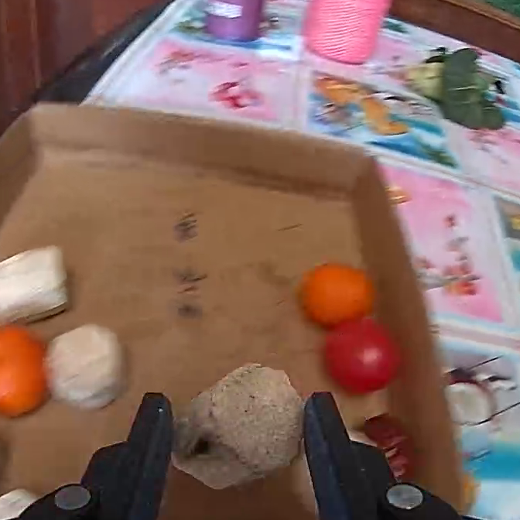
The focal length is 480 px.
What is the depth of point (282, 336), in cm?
20.7
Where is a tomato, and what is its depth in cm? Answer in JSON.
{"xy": [358, 352], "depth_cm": 18.0}
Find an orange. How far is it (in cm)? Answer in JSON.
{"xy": [1, 373], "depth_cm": 14.8}
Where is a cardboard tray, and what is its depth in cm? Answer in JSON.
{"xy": [186, 230], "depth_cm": 24.3}
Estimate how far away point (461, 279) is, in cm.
25.6
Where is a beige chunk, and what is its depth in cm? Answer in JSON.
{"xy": [238, 432], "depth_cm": 11.7}
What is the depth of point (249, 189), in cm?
27.3
